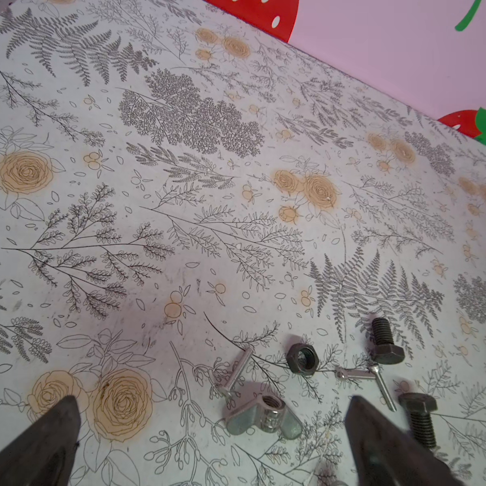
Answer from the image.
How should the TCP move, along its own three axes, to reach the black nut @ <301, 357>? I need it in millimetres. 66 millimetres to the right; 78 millimetres down; 93 millimetres forward
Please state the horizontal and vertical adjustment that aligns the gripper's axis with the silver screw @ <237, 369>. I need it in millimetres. 15 millimetres to the right; 75 millimetres down
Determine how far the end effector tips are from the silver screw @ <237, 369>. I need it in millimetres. 110 millimetres
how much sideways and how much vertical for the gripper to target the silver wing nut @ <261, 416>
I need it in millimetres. 29 millimetres to the right; 85 millimetres down
